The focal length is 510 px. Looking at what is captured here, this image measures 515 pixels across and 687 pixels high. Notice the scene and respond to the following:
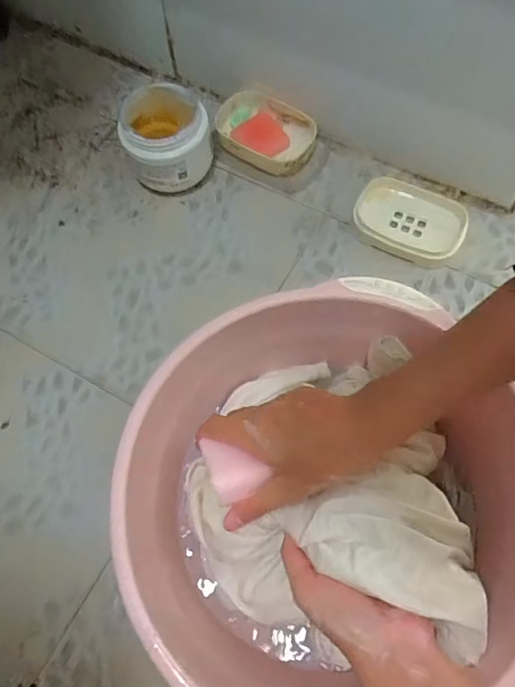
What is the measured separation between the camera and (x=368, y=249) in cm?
57.3

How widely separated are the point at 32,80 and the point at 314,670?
772mm

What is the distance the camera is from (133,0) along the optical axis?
1.981ft

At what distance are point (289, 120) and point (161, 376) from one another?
1.313 ft

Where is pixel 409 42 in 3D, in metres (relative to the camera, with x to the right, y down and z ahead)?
(0.147, -0.291, 0.495)

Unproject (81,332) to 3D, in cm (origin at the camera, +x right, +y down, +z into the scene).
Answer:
(-18.9, -1.2, 54.4)

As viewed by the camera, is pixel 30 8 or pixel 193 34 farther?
pixel 30 8

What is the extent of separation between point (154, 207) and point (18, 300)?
0.189 meters

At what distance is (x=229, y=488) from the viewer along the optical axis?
14.17 inches

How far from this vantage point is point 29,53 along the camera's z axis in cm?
70.8

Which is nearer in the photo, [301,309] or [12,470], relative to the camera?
[301,309]

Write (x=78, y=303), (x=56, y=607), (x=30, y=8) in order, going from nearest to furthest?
(x=56, y=607) < (x=78, y=303) < (x=30, y=8)

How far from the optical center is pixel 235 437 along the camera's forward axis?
1.218 feet

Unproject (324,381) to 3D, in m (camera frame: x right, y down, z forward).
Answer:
(0.062, 0.036, 0.472)

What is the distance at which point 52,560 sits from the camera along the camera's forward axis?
0.460 m

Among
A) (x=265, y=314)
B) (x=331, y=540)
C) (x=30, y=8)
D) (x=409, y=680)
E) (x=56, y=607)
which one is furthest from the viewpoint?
(x=30, y=8)

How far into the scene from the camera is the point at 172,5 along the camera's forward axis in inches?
23.00

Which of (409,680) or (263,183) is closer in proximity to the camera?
(409,680)

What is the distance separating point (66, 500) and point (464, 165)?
22.92 inches

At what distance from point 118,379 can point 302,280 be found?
228mm

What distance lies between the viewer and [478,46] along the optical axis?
0.465 metres

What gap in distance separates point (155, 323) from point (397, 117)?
1.208ft

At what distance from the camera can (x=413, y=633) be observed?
0.308 m
